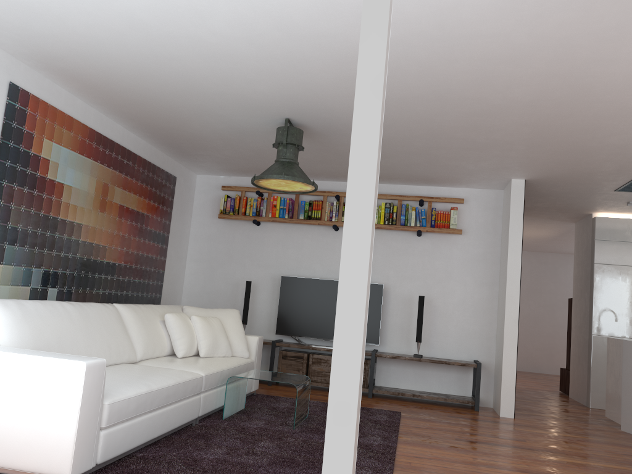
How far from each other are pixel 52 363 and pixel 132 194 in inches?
128

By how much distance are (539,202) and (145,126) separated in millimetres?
4798

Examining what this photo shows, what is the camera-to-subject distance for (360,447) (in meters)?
3.77

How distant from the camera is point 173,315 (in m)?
4.68

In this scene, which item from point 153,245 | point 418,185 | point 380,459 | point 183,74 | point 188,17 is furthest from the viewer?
point 418,185

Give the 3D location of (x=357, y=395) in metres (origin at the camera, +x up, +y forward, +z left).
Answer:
(-0.46, 1.59, -0.12)

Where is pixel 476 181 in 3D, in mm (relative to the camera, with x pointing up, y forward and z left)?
(625, 6194, -1813)

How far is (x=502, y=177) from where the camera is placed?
590 centimetres

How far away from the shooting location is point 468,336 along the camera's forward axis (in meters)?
6.31

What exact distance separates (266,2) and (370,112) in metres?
1.51

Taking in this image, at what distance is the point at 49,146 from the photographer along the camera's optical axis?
4.31m

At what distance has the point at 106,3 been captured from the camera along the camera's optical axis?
3.04 metres

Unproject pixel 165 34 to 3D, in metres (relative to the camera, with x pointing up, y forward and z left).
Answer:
(1.24, 3.34, 0.92)

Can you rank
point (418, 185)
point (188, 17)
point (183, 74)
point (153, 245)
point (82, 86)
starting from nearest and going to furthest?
point (188, 17), point (183, 74), point (82, 86), point (153, 245), point (418, 185)

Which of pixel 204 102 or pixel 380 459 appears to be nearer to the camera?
pixel 380 459

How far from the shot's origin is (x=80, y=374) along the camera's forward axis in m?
2.54

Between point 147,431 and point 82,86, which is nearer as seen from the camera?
point 147,431

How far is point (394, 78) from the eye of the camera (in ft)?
12.0

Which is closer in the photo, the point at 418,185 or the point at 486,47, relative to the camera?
the point at 486,47

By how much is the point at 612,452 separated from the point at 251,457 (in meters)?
3.04

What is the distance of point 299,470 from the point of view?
3.11 m

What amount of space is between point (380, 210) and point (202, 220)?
2.31m

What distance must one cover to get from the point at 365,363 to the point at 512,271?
1.89 metres
